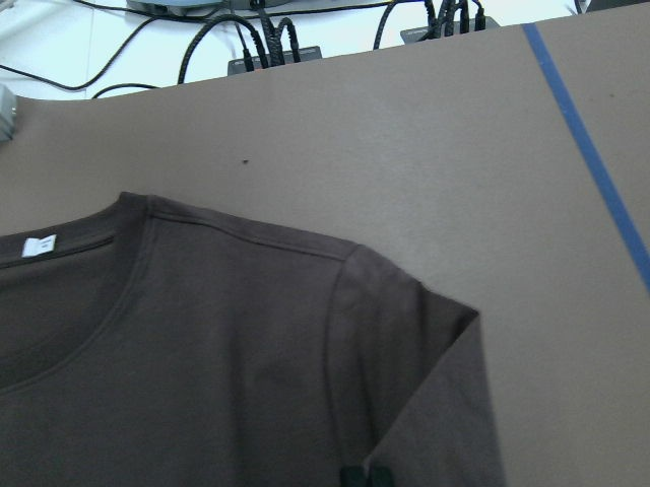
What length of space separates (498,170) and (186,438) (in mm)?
237

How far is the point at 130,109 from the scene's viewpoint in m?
0.338

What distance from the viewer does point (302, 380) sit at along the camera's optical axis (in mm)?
247

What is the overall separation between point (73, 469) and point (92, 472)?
0.011 metres

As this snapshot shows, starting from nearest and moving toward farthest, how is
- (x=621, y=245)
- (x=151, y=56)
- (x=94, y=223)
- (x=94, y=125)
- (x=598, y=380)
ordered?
(x=598, y=380) → (x=621, y=245) → (x=94, y=223) → (x=94, y=125) → (x=151, y=56)

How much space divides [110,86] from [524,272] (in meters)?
0.446

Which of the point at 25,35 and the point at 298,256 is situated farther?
the point at 25,35

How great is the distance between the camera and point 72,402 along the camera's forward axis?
0.251 metres

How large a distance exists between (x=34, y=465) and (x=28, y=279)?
10.6 cm

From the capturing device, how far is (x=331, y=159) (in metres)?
0.307

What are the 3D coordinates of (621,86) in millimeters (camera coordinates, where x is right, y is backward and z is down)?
(199, -316, -105)

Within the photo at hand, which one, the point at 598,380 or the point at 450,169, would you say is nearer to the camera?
the point at 598,380

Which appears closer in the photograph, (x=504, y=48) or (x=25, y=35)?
(x=504, y=48)

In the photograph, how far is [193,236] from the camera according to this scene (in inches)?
11.35

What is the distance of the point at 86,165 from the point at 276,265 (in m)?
0.155

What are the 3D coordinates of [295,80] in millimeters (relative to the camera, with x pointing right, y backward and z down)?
(-23, -339, -116)

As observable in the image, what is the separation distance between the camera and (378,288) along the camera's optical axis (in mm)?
264

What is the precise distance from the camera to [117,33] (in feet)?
1.724

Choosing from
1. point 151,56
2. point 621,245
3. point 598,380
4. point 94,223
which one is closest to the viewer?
point 598,380

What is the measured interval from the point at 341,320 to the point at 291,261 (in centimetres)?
4.6

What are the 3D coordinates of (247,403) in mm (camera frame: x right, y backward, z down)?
(-41, -244, 84)

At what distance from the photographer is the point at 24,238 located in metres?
0.296

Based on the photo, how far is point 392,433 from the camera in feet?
0.673
